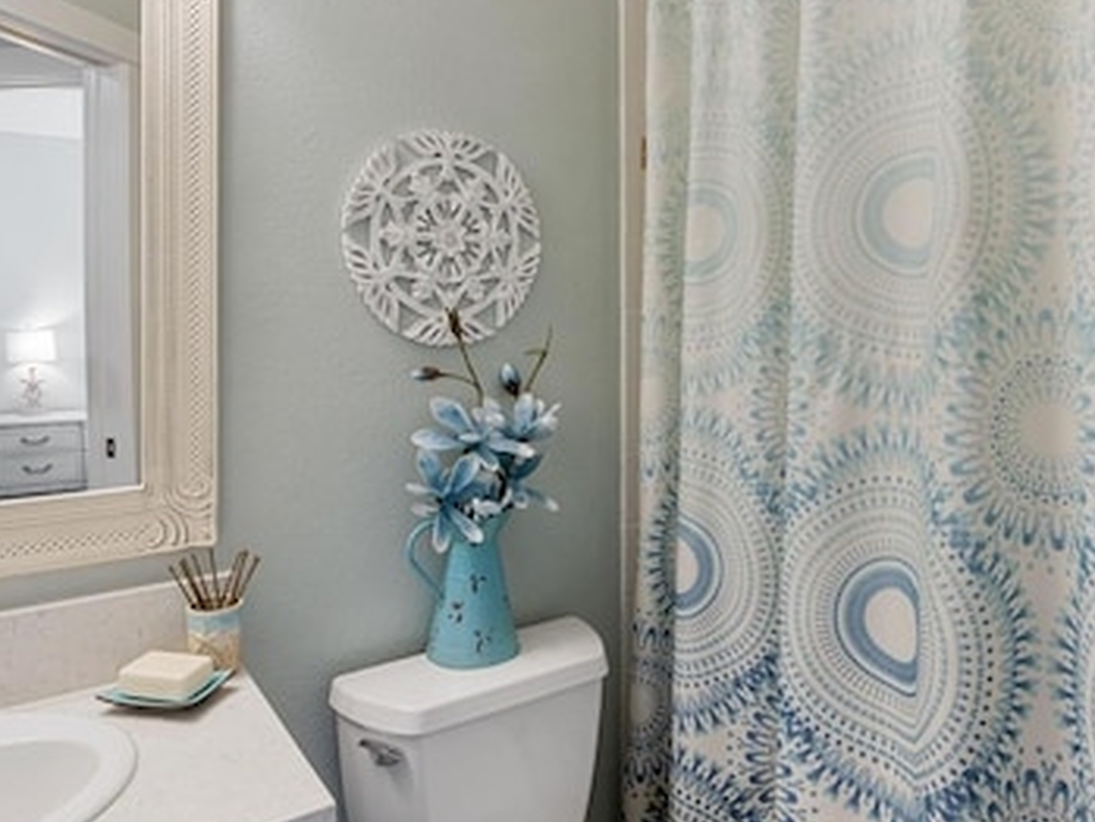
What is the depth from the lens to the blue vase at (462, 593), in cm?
146.1
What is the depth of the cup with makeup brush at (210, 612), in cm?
128.6
